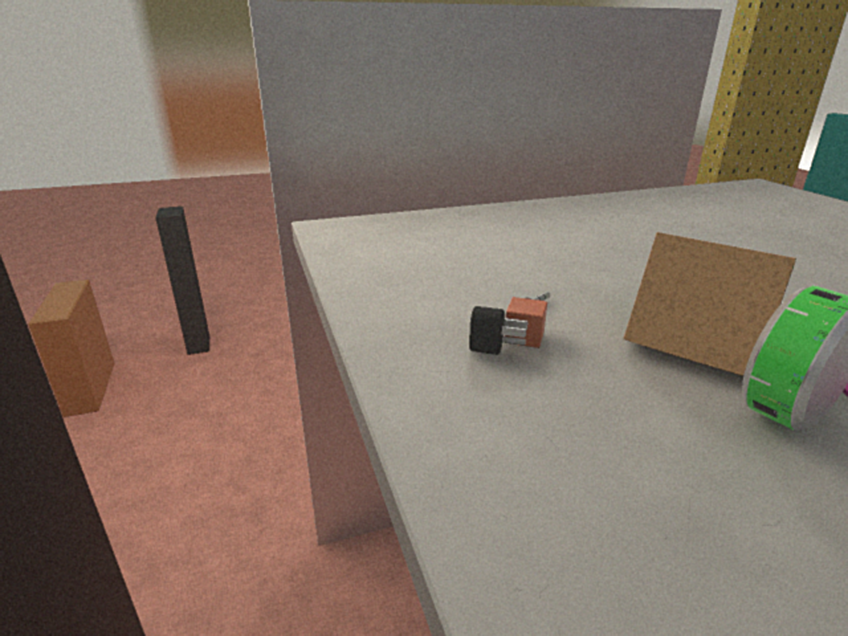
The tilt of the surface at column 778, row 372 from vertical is 8 degrees.
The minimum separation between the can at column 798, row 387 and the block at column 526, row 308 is 13.7 centimetres.
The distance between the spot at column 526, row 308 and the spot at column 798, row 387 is 18.3 centimetres.
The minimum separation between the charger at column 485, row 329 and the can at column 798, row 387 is 14.0 centimetres.
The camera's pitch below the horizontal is 27 degrees.
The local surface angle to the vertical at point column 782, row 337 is 34 degrees.
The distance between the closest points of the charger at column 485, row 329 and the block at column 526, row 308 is 0.4 centimetres.
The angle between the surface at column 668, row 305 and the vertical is 25 degrees.
